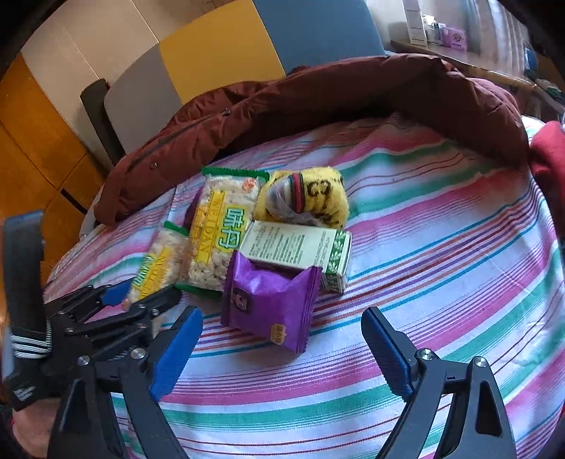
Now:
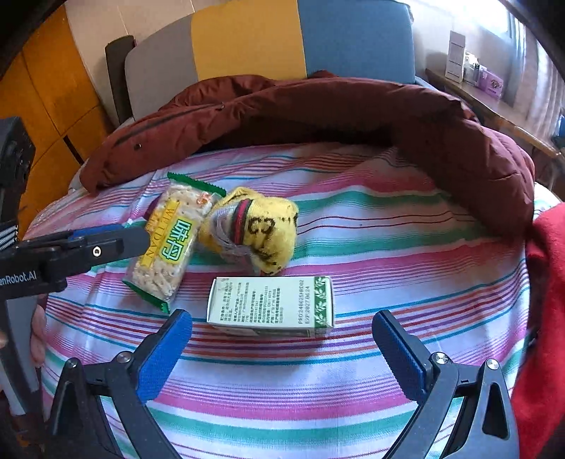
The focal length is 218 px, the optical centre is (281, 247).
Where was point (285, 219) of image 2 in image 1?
[336, 180]
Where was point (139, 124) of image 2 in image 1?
[149, 145]
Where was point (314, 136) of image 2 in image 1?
[322, 119]
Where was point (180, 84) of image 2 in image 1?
[166, 112]
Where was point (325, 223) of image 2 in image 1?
[364, 184]
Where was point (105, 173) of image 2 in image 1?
[122, 201]
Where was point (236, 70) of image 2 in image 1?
[218, 84]
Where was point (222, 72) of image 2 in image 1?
[205, 89]
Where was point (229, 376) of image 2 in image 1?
[322, 347]
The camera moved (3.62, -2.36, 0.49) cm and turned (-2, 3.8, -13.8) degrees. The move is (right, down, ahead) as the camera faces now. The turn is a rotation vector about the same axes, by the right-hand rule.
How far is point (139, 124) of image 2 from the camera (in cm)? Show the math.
In image 1: (149, 145)
Lens distortion: too large to triangulate
Depth by eye ≈ 21.5 cm
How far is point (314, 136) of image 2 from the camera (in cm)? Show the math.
In image 1: (322, 119)
Lens distortion: too large to triangulate
Depth by eye ≈ 23.3 cm
